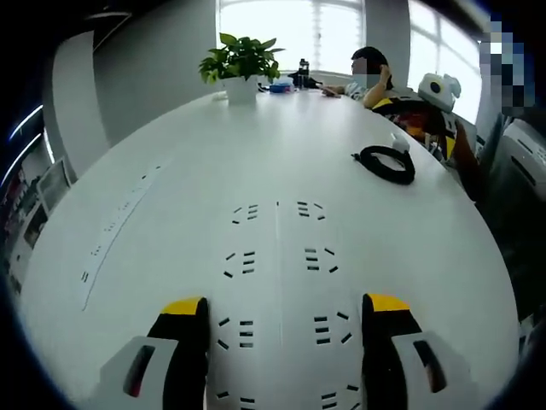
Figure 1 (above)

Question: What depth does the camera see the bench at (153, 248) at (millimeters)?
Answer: 149

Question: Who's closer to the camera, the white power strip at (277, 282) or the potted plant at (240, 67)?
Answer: white power strip

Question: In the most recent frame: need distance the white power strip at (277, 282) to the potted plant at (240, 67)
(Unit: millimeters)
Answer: 751

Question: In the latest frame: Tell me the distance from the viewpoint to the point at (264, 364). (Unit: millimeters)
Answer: 60

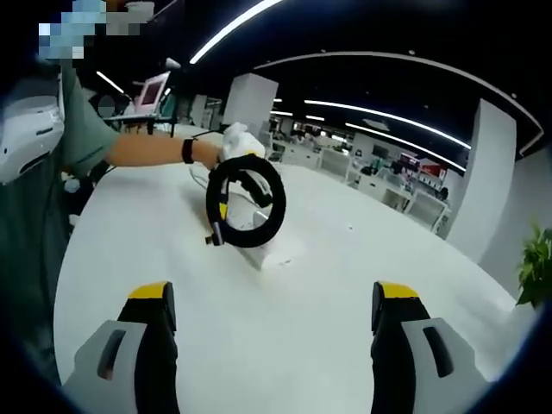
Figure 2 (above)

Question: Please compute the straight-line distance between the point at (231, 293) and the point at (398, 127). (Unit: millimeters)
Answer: 5430

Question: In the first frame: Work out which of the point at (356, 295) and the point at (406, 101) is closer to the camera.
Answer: point at (356, 295)

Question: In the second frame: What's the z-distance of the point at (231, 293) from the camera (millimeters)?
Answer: 196

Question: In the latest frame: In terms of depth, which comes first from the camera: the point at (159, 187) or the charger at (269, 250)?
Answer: charger at (269, 250)

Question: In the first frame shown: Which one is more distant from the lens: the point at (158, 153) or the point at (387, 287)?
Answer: point at (158, 153)

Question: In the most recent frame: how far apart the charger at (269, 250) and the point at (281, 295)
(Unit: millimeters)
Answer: 96

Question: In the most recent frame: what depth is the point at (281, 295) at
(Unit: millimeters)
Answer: 214

